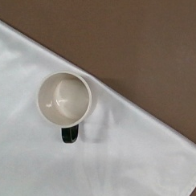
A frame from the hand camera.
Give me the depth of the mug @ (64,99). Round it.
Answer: 24 inches.
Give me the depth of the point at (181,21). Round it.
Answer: 23 inches.
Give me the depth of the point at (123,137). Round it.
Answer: 23 inches.
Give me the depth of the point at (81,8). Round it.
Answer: 24 inches.
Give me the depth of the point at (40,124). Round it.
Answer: 25 inches.
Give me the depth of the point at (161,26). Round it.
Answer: 23 inches.
